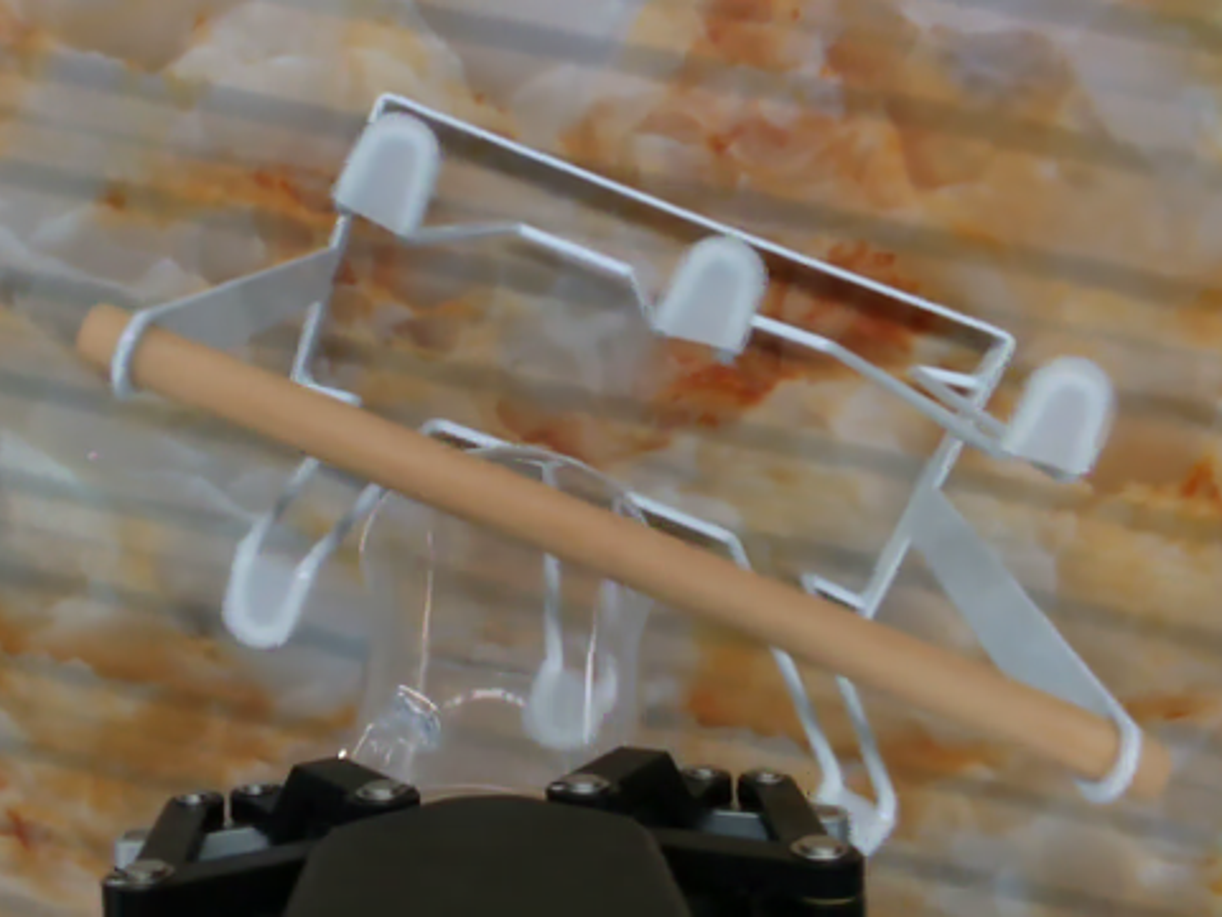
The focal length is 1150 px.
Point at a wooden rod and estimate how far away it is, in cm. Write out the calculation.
Position in the image: (586, 533)
Edge pixels: (135, 350), (1115, 753)
Span in pixels = √((1115 - 135)² + (753 - 350)²) = 1060 px
Physical span ≈ 22.6 cm
Depth = focal length · physical span / span in pixels = 1150 · 22.6 / 1060 = 24.5 cm
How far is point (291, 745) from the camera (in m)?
0.488
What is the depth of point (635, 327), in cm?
42.4
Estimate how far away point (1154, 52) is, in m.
0.380
